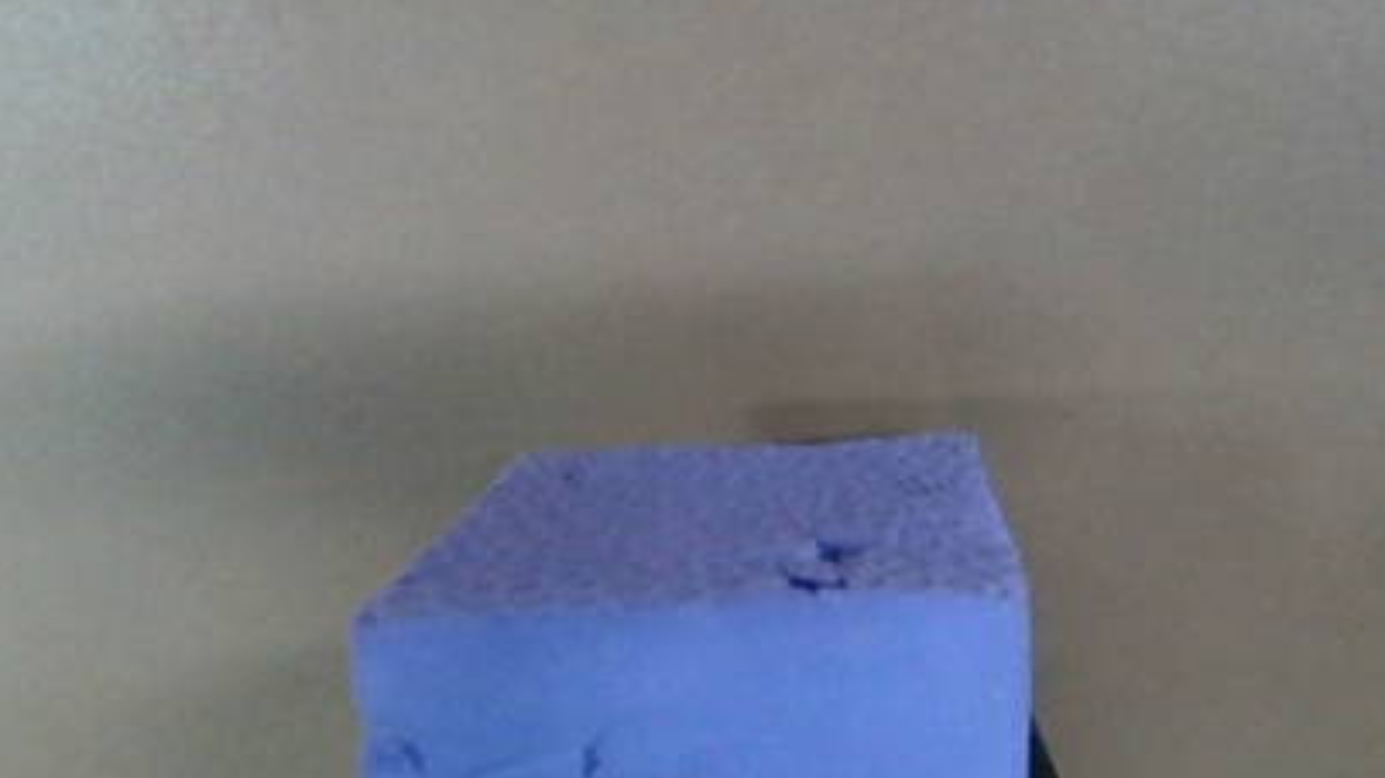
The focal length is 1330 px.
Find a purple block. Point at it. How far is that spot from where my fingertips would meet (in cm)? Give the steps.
Where the fingertips would meet: pixel (735, 721), depth ≈ 16.4 cm
Purple block: pixel (697, 697), depth ≈ 11.0 cm
Forward = object depth - fingertip depth = 11.0 - 16.4 = -5.4 cm
Right of the fingertips ≈ 0.0 cm
Down from the fingertips ≈ -2.2 cm
Total distance = √(forward² + right² + down²) = √((-5.4)² + 0.0² + (-2.2)²) = 5.8 cm
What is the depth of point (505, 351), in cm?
20.2
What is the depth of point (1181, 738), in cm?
19.8
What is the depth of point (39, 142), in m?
0.207
